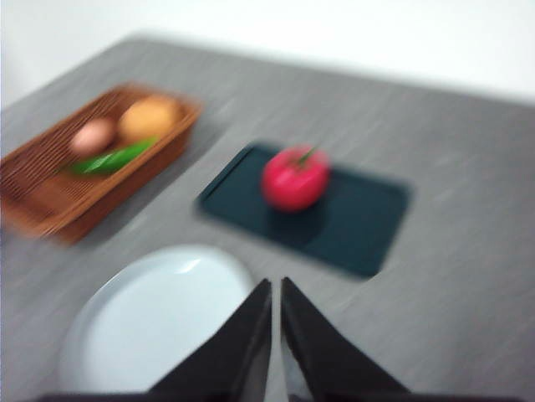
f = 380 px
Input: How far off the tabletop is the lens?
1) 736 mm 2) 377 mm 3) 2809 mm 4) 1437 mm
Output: 2) 377 mm
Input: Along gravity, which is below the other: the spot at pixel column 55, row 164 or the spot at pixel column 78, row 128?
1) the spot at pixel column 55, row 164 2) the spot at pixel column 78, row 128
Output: 1) the spot at pixel column 55, row 164
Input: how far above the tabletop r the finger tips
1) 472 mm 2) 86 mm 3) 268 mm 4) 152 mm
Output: 3) 268 mm
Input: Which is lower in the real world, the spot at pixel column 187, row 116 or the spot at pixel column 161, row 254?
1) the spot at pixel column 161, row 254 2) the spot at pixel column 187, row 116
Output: 1) the spot at pixel column 161, row 254
